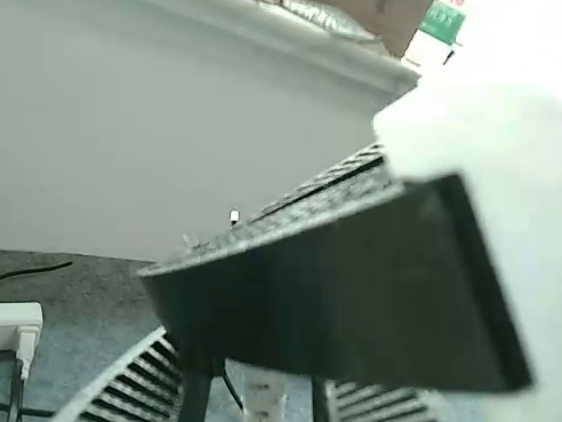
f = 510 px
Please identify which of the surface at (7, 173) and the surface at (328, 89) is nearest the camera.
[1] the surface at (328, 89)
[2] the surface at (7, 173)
[2] the surface at (7, 173)
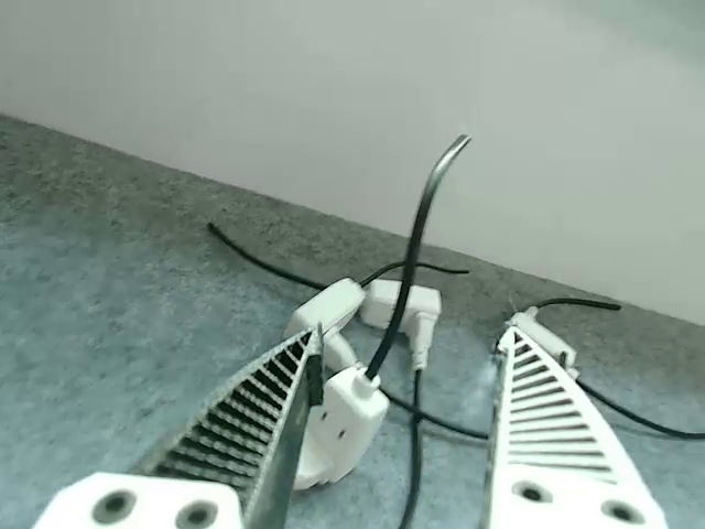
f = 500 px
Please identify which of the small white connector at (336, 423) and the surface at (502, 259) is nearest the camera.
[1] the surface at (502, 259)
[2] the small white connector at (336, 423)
[2] the small white connector at (336, 423)
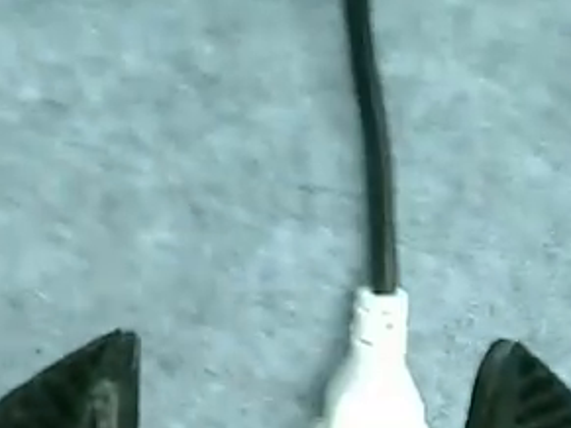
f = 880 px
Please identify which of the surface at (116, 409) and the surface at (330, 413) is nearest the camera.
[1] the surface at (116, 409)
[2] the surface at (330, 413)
[1] the surface at (116, 409)
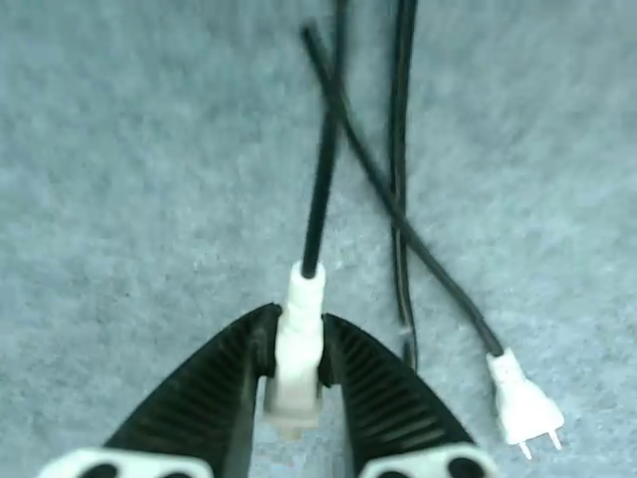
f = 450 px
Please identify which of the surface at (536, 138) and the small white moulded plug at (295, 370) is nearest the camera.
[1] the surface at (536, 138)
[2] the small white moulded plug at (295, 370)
[2] the small white moulded plug at (295, 370)
